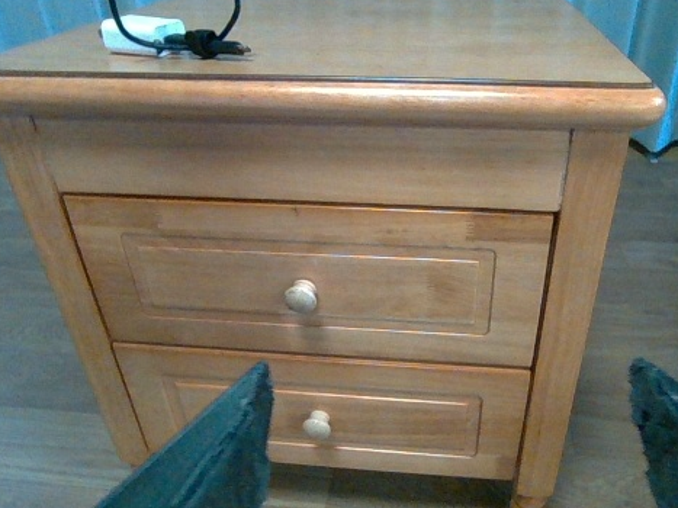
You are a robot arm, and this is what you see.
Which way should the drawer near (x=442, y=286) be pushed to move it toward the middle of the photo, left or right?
left

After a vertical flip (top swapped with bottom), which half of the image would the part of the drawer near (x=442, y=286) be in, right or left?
right

